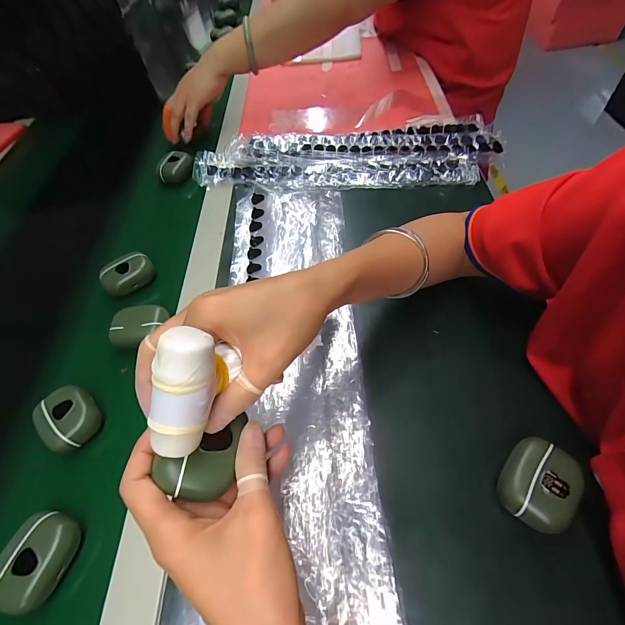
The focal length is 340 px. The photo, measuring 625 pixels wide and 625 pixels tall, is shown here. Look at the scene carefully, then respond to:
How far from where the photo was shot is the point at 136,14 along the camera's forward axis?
3.505ft

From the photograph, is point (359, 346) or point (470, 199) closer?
point (359, 346)

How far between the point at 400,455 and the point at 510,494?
0.080 metres

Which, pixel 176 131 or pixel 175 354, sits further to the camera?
pixel 176 131

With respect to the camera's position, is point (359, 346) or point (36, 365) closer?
point (359, 346)

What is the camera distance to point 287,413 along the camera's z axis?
0.982ft

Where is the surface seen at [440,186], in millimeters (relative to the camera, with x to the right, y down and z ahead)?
(172, -170, 457)

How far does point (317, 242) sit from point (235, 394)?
0.883ft

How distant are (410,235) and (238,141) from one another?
366 mm

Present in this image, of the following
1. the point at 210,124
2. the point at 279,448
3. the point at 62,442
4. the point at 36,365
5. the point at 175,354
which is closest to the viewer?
the point at 175,354

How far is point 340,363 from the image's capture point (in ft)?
1.077

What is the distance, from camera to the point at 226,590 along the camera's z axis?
0.151 m

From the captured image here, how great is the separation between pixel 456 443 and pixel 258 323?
209mm

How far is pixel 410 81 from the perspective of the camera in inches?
22.66

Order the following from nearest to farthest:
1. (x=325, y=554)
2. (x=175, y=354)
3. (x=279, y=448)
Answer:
(x=175, y=354)
(x=279, y=448)
(x=325, y=554)

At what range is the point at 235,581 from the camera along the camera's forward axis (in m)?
0.151

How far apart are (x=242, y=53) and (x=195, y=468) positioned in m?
0.577

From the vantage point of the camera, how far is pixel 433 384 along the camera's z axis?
0.313 m

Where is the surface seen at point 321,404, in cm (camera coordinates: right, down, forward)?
(0.8, 8.3, 30.8)

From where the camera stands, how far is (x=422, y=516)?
257 mm

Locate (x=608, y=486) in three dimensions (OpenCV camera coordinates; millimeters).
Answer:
(186, 109, 213)

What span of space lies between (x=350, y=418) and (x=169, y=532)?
0.560 ft

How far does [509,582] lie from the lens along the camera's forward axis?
0.228 m
